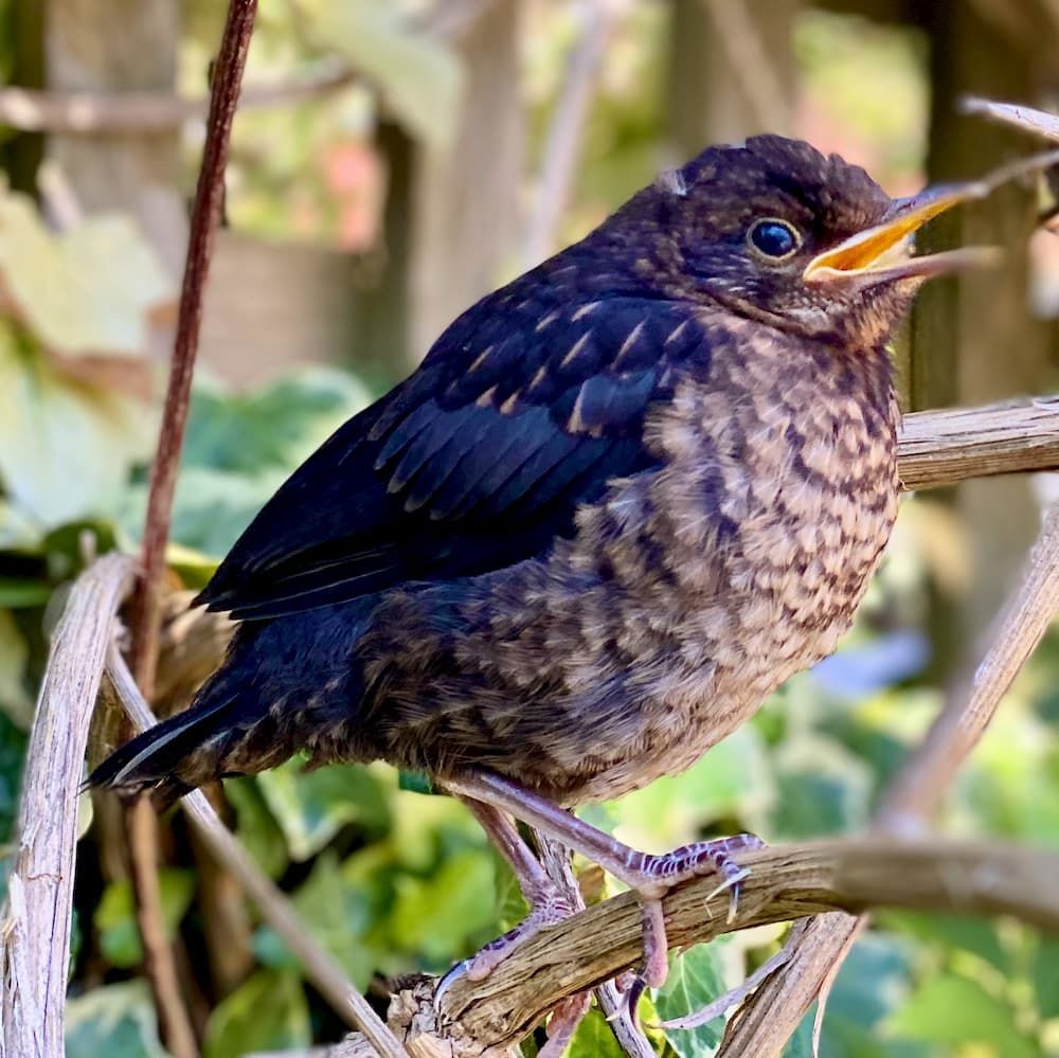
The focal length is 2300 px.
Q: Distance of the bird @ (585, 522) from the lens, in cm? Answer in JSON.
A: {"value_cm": 34.6}
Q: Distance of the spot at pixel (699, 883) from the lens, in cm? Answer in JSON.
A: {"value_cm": 31.5}
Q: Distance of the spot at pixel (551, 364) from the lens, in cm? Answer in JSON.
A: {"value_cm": 36.2}
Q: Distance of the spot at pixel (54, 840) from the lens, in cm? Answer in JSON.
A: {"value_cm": 34.3}
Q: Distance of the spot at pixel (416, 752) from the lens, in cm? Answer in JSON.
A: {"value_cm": 35.6}
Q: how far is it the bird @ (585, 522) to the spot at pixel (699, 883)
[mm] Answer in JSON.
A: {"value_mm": 60}
